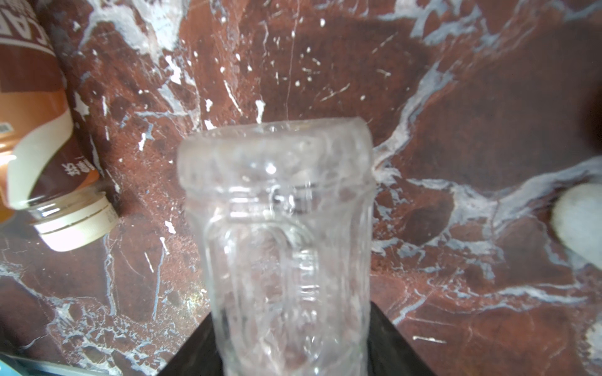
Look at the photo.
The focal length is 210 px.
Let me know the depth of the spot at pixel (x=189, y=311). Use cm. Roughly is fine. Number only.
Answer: 15
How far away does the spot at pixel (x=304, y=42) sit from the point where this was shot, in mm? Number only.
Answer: 92
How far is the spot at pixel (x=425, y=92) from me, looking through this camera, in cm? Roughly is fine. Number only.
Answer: 9
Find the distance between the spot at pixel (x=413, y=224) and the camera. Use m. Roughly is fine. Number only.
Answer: 0.11
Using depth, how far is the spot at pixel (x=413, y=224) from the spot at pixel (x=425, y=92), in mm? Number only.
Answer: 58
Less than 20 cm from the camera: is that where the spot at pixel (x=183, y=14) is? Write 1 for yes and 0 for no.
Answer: 1
